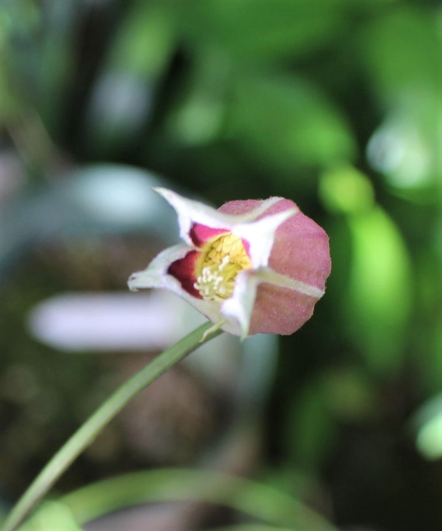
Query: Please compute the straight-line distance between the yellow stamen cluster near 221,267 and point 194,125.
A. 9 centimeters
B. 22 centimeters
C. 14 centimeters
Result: B
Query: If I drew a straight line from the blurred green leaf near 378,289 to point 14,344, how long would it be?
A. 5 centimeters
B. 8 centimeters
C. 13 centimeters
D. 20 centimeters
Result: C
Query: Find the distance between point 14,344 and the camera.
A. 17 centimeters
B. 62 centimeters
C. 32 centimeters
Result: C
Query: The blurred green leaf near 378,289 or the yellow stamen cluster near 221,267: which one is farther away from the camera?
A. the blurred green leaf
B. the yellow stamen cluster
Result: A
